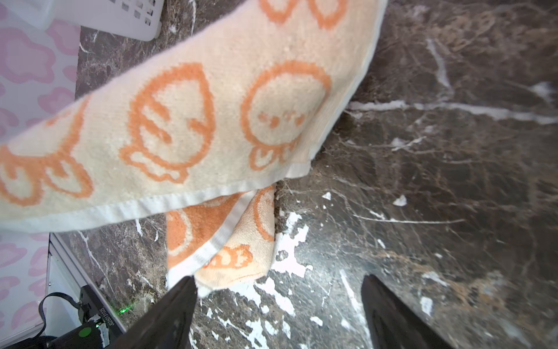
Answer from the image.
**If this photo were printed as a transparency, would the white basket located at (128, 18) appear on the right or left when viewed face-up?**
left

**Would the horizontal pixel coordinate of the centre be smaller than that of the white basket located at (128, 18)?**
no

